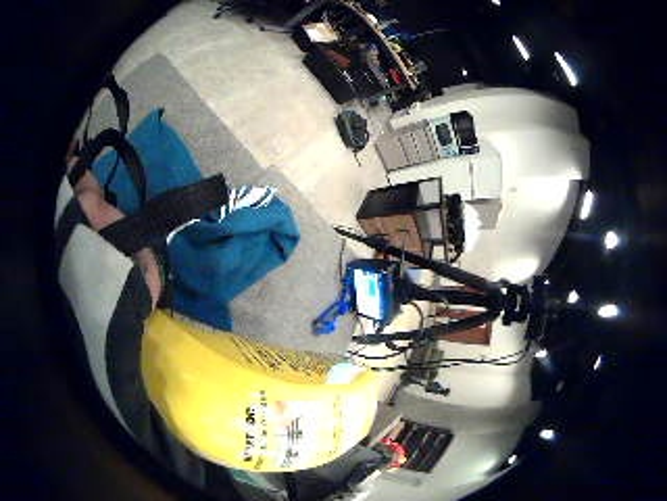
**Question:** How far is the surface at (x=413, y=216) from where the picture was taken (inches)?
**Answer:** 40.1 in.

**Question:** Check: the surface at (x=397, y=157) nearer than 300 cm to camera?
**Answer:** yes

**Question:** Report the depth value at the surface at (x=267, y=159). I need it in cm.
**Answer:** Approximately 75.0 cm.

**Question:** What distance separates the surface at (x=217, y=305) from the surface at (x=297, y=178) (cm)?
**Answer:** Looks like 91.2 cm.

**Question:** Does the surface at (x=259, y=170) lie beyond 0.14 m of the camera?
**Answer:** yes

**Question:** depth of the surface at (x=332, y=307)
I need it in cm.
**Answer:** 31.0 cm from the camera.

